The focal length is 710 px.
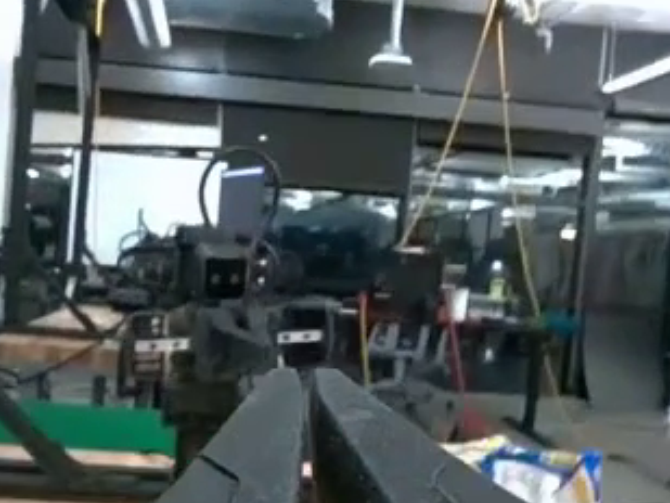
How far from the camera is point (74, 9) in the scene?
11.080 ft

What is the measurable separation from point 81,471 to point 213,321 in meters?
0.283

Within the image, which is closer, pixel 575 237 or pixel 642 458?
pixel 642 458

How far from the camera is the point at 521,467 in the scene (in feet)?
2.181

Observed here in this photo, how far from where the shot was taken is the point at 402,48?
4.665 metres

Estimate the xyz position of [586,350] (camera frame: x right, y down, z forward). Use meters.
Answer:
(1.679, 0.671, 4.995)

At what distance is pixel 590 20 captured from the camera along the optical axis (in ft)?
16.164

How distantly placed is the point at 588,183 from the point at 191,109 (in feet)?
8.741

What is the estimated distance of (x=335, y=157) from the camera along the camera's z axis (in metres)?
4.543

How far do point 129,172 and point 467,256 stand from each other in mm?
2233

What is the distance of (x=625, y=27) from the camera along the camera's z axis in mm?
5054

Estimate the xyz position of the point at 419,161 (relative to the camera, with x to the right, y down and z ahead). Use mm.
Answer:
(525, -572, 4692)

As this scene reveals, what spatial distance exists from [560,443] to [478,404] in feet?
1.983

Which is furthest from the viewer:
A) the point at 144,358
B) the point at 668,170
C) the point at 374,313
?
the point at 668,170

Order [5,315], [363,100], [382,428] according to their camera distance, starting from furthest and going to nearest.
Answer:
[363,100] > [5,315] > [382,428]

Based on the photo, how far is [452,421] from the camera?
4.629m

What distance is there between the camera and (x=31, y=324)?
1.871 metres

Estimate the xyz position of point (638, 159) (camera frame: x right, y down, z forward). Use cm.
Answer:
(203.0, -61.6, 510.4)

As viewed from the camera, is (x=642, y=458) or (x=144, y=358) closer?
(x=144, y=358)

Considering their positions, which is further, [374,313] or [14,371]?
[374,313]

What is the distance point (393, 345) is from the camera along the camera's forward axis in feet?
15.209

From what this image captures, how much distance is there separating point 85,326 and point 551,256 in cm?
367.8

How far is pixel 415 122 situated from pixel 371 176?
45.7 centimetres
